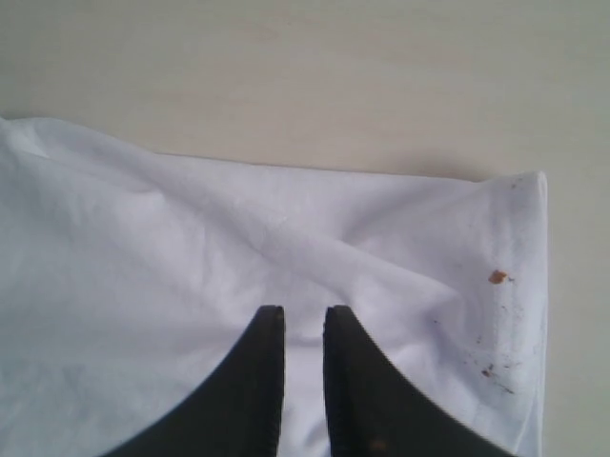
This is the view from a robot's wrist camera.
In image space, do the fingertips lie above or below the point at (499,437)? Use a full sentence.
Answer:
The fingertips appear above the point at (499,437) in the picture.
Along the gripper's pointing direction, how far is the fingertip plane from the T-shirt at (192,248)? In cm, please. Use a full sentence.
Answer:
The forward offset of the T-shirt at (192,248) from the gripper's fingertips along the tool axis is 14.8 cm.
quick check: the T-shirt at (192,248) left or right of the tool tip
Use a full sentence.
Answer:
With respect to the fingers, the T-shirt at (192,248) is located on the left.
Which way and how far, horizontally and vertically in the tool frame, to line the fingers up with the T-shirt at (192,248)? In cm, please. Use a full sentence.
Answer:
To center the T-shirt at (192,248) on the tool axis, the gripper moves 6.3 cm left and 4.4 cm down.
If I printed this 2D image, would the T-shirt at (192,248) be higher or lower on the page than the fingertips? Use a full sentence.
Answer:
The T-shirt at (192,248) is higher in the 2D image.
